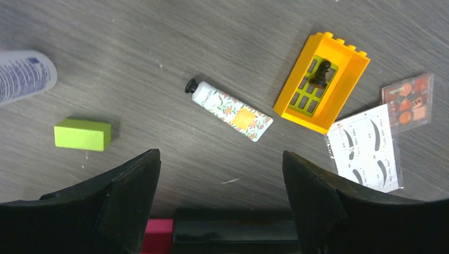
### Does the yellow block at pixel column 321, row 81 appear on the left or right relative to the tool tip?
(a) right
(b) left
(a) right

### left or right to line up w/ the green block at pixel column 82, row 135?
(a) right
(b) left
(b) left

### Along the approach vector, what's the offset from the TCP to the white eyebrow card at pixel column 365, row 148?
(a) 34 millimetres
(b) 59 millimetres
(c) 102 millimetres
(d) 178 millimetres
(c) 102 millimetres

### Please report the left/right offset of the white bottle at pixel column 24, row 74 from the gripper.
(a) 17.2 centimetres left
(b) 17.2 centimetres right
(a) 17.2 centimetres left

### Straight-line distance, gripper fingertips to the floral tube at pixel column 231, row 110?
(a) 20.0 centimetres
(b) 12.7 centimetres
(b) 12.7 centimetres

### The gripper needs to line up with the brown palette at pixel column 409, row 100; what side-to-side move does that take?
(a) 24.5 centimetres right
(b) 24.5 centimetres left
(a) 24.5 centimetres right

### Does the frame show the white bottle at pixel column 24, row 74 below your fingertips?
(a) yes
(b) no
(b) no

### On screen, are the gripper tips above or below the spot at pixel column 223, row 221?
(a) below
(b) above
(b) above

